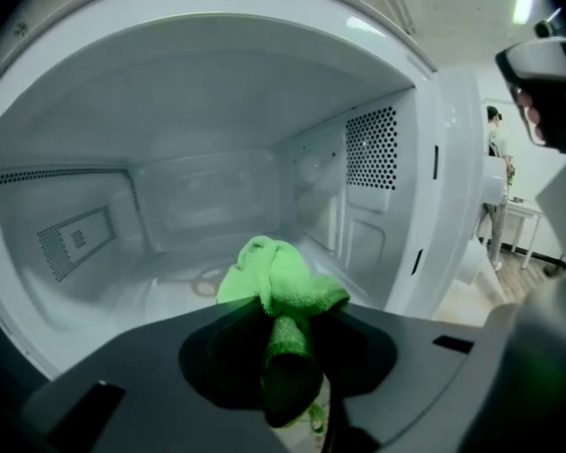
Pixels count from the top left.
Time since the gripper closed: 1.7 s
<question>From the camera's point of view, which is nearer: the cloth near [277, 279] or the surface at [261, 180]?</question>
<answer>the cloth near [277, 279]</answer>
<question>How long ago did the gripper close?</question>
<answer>The gripper closed 1.7 s ago.</answer>
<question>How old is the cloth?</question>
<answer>Can't tell from the photo</answer>
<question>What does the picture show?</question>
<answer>A gripper holds a green cloth in front of an open, white microwave, with a person standing in the background at right.</answer>
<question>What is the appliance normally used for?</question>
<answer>Heating food</answer>
